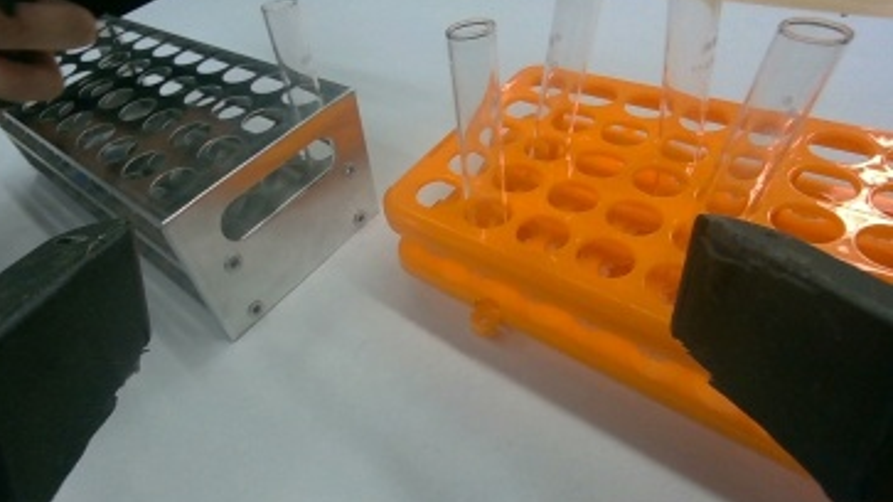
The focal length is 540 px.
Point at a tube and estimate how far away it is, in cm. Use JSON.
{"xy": [810, 40], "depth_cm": 12.7}
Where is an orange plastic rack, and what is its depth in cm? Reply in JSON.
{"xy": [564, 274], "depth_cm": 17.3}
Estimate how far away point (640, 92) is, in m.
0.236
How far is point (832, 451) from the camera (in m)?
0.064
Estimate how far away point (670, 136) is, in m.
0.208
